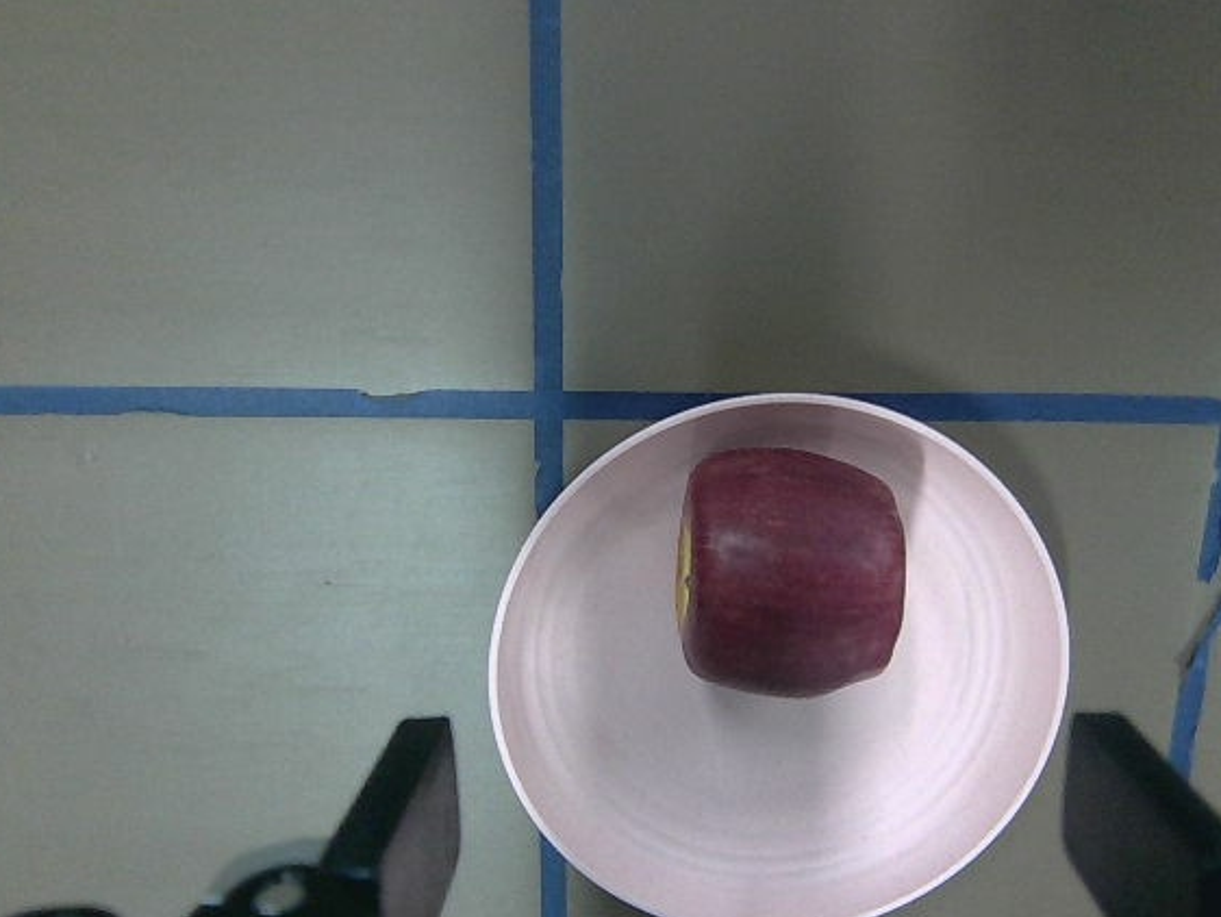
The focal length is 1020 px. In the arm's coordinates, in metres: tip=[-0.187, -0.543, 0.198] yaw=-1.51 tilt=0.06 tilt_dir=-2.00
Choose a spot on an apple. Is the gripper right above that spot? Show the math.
Apple: pixel (789, 544)
Going straight down, the gripper lands at: (711, 527)
Offset right in the picture: about 0.022 m
Offset up in the picture: about -0.004 m
Picture right, in the arm's axes = (cos(yaw), sin(yaw)) = (cos(-1.51), sin(-1.51)) = (0.061, -0.998)
Picture up, in the arm's axes = (-sin(yaw), cos(yaw)) = (0.998, 0.061)
Move = offset right * picture right + offset up * picture up = 0.022 * (0.061, -0.998) + (-0.004) * (0.998, 0.061) = (-0.003, -0.022) m
Target = tip + move = (-0.187, -0.543) + (-0.003, -0.022) = (-0.190, -0.565) m
Distance to move = sqrt((-0.003)^2 + (-0.022)^2) = 0.022 m
Lined up (within 0.02 m)? 0.022 >= 0.02, so no
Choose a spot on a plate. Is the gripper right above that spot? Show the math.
Plate: pixel (737, 813)
Going straight down, the gripper lands at: (711, 527)
Offset right in the picture: about 0.012 m
Offset up in the picture: about -0.130 m
Picture right, in the arm's axes = (cos(yaw), sin(yaw)) = (cos(-1.51), sin(-1.51)) = (0.061, -0.998)
Picture up, in the arm's axes = (-sin(yaw), cos(yaw)) = (0.998, 0.061)
Move = offset right * picture right + offset up * picture up = 0.012 * (0.061, -0.998) + (-0.130) * (0.998, 0.061) = (-0.129, -0.020) m
Target = tip + move = (-0.187, -0.543) + (-0.129, -0.020) = (-0.316, -0.563) m
Distance to move = sqrt((-0.129)^2 + (-0.020)^2) = 0.131 m
Lined up (within 0.02 m)? 0.131 >= 0.02, so no
